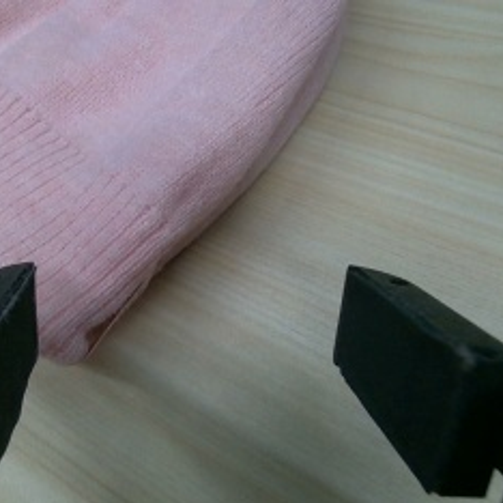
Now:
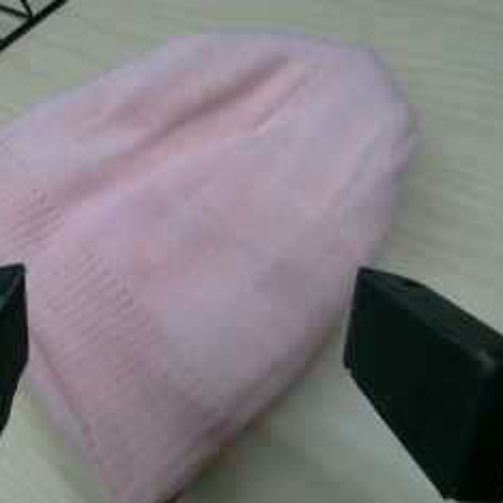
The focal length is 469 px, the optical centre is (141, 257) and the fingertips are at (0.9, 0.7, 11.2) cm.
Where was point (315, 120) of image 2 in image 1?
out of view
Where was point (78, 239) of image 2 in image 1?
out of view
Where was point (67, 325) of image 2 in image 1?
out of view
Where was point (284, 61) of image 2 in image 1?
out of view
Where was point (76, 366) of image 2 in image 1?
out of view
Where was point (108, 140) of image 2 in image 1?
out of view
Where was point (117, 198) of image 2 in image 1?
[27, 24]
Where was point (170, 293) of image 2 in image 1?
[95, 115]
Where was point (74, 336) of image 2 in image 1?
out of view
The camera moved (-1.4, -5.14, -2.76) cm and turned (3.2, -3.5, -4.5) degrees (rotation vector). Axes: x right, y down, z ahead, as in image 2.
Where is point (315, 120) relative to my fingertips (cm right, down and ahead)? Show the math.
Match in image 1: out of view, so can't triangulate
Estimated depth ≈ 20.3 cm
Right of the camera = (x - centre x) · depth / focal length = (315 - 141) · 20.3 / 469 = 7.5 cm
Down from the camera = (y - centre y) · depth / focal length = (120 - 257) · 20.3 / 469 = -5.9 cm
Offset = (right, down, depth) - fingertips = (7.5, -5.9, 20.3) - (0.9, 0.7, 11.2) = (6.6, -6.6, 9.1) cm
Is that point where the fingertips would close? no
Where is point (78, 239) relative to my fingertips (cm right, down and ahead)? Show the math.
Match in image 1: out of view, so can't triangulate
Estimated depth ≈ 19.3 cm
Right of the camera = (x - centre x) · depth / focal length = (78 - 141) · 19.3 / 469 = -2.6 cm
Down from the camera = (y - centre y) · depth / focal length = (239 - 257) · 19.3 / 469 = -0.7 cm
Offset = (right, down, depth) - fingertips = (-2.6, -0.7, 19.3) - (0.9, 0.7, 11.2) = (-3.5, -1.4, 8.1) cm
Is that point where the fingertips would close? no
